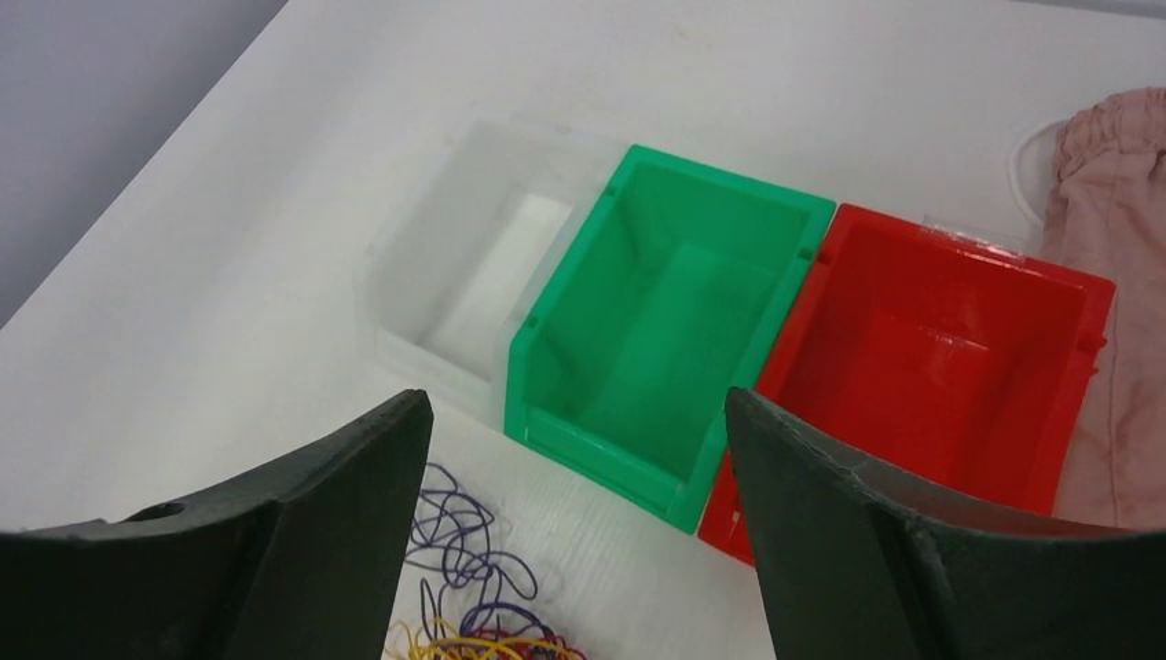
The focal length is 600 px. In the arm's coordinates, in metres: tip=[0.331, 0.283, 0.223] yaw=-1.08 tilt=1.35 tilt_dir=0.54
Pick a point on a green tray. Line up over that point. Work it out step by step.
Green tray: at (649, 329)
Spot straight below the gripper: (657, 514)
Gap right in the image ≈ -0.001 m
Gap up in the image ≈ 0.119 m
Image right, in the arm's axes = (cos(yaw), sin(yaw)) = (cos(-1.08), sin(-1.08)) = (0.471, -0.882)
Image up, in the arm's axes = (-sin(yaw), cos(yaw)) = (0.882, 0.471)
Move = gap right * image right + gap up * image up = -0.001 * (0.471, -0.882) + 0.119 * (0.882, 0.471) = (0.104, 0.057) m
Goal = tip + move = (0.331, 0.283) + (0.104, 0.057) = (0.435, 0.340) m
Length of the move = sqrt(0.104^2 + 0.057^2) = 0.119 m
Lined up before moving (within 0.02 m)? 0.119 >= 0.02, so no
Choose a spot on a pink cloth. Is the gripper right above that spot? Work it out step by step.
Pink cloth: at (1107, 200)
Spot straight below the gripper: (657, 514)
Gap right in the image ≈ 0.241 m
Gap up in the image ≈ 0.142 m
Image right, in the arm's axes = (cos(yaw), sin(yaw)) = (cos(-1.08), sin(-1.08)) = (0.471, -0.882)
Image up, in the arm's axes = (-sin(yaw), cos(yaw)) = (0.882, 0.471)
Move = gap right * image right + gap up * image up = 0.241 * (0.471, -0.882) + 0.142 * (0.882, 0.471) = (0.239, -0.146) m
Goal = tip + move = (0.331, 0.283) + (0.239, -0.146) = (0.570, 0.137) m
Length of the move = sqrt(0.239^2 + (-0.146)^2) = 0.280 m
Lined up (within 0.02 m)? 0.280 >= 0.02, so no
